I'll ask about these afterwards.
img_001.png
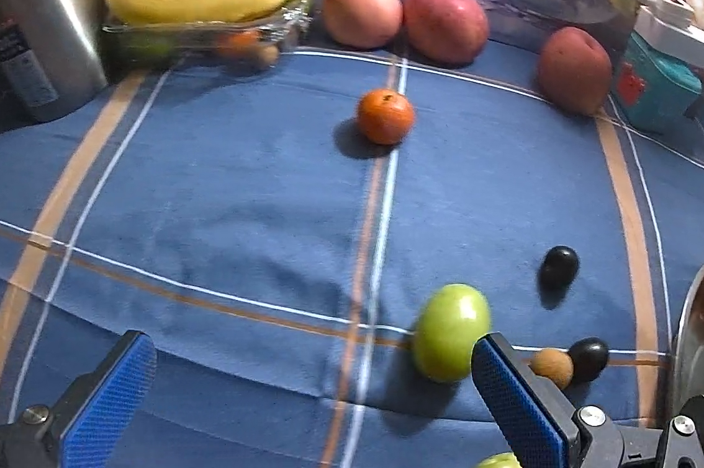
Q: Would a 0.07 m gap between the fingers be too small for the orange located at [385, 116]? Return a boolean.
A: False
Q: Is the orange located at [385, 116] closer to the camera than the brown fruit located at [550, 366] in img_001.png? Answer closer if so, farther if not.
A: farther
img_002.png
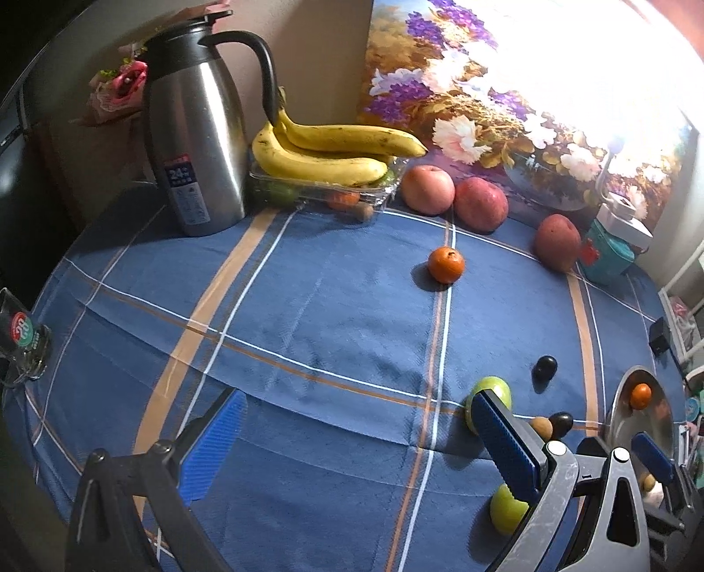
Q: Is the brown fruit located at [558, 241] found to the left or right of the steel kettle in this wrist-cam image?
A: right
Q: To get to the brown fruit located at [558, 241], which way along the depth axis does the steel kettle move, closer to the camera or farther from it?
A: farther
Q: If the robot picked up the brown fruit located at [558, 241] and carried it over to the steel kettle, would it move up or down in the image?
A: up
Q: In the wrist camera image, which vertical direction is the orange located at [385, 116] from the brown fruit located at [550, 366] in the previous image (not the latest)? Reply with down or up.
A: up
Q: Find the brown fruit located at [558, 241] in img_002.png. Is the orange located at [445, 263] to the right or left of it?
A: left
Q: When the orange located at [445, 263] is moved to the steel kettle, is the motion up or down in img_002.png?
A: up
